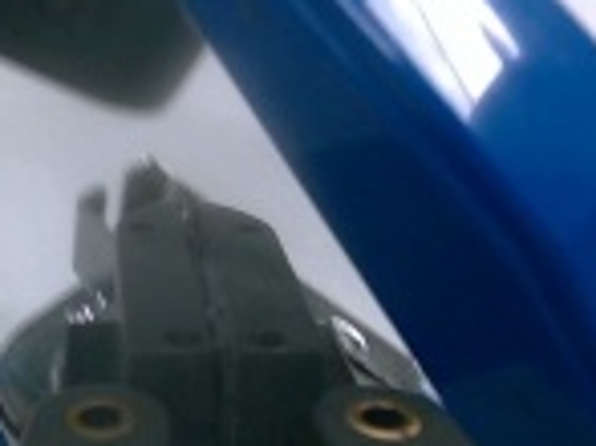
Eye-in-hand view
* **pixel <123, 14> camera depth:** 9 centimeters
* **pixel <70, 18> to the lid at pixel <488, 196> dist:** 4 centimeters
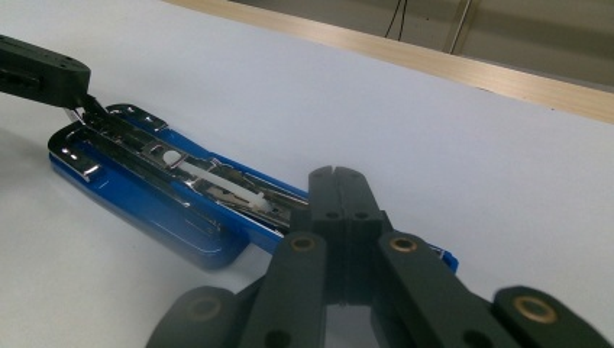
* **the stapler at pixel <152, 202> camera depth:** 15 centimeters
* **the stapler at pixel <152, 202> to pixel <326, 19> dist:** 140 centimeters
